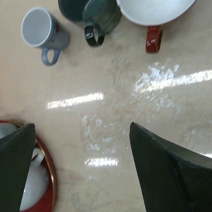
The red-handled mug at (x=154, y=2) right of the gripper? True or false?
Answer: True.
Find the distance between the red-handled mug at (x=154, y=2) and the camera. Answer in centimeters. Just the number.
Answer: 30.5
